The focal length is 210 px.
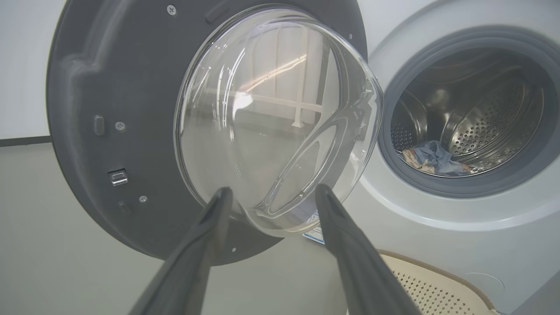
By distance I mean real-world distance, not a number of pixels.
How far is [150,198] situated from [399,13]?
1.619 feet

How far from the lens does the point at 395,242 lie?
567 mm

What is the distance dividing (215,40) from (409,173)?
1.622 ft

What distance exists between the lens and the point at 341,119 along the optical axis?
340mm

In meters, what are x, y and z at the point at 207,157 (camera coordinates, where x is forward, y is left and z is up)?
(0.221, 0.077, 0.011)

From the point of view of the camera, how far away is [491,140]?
0.67m

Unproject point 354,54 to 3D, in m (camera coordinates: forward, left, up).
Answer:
(0.275, -0.095, 0.150)

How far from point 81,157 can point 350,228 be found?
0.21 metres

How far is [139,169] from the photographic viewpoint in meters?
0.20

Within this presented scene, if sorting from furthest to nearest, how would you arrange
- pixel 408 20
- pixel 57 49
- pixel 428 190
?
pixel 428 190 → pixel 408 20 → pixel 57 49

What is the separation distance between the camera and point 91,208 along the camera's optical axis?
187mm

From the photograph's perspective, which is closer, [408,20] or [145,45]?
[145,45]

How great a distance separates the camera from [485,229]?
0.46 meters

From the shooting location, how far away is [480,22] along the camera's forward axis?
34.2 centimetres

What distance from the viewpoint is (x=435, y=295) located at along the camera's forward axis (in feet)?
1.67

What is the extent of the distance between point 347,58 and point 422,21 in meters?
0.22

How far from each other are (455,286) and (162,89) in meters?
0.68

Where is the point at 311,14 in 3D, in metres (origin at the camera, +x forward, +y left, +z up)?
(0.260, -0.037, 0.192)

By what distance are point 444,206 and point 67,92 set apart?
0.66 meters

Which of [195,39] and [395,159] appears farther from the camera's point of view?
[395,159]

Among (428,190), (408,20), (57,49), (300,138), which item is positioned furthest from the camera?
(428,190)

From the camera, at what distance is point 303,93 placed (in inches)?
10.56

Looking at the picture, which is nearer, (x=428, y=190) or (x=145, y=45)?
(x=145, y=45)
